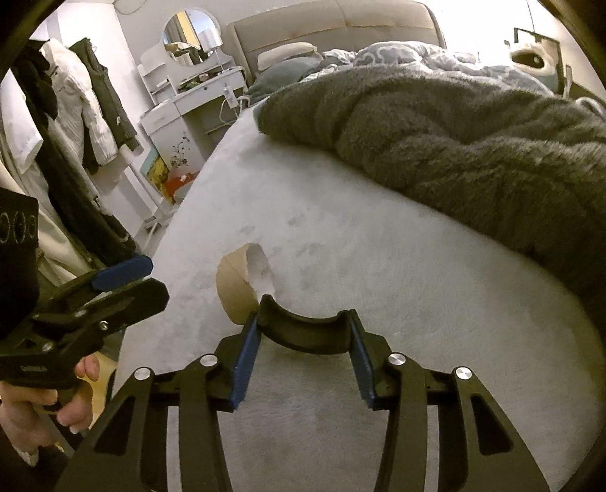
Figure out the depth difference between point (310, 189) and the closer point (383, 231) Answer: 71 millimeters.
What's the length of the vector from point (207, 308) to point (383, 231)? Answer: 157 millimeters.
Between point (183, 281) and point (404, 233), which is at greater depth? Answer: Point (183, 281).
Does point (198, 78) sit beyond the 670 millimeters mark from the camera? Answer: Yes.
